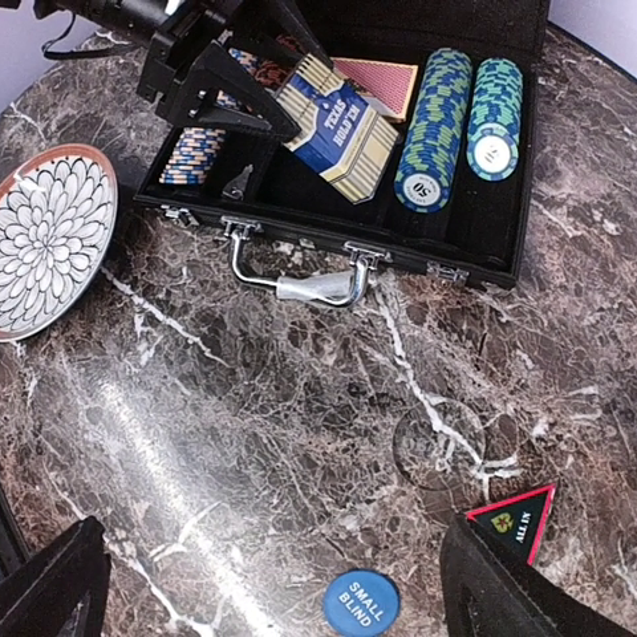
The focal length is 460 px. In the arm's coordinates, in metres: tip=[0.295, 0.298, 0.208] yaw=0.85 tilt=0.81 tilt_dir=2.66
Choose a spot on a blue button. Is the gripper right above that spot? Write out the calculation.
Blue button: at (362, 600)
Spot straight below the gripper: (349, 499)
Error right in the image ≈ 0.009 m
Error up in the image ≈ -0.068 m
Image right, in the arm's axes = (cos(yaw), sin(yaw)) = (cos(0.85), sin(0.85)) = (0.660, 0.751)
Image up, in the arm's axes = (-sin(yaw), cos(yaw)) = (-0.751, 0.660)
Move = error right * image right + error up * image up = 0.009 * (0.660, 0.751) + (-0.068) * (-0.751, 0.660) = (0.057, -0.038) m
Target = tip + move = (0.295, 0.298) + (0.057, -0.038) = (0.352, 0.260) m
Distance to move = sqrt(0.057^2 + (-0.038)^2) = 0.069 m
Lined up (within 0.02 m)? 0.069 >= 0.02, so no
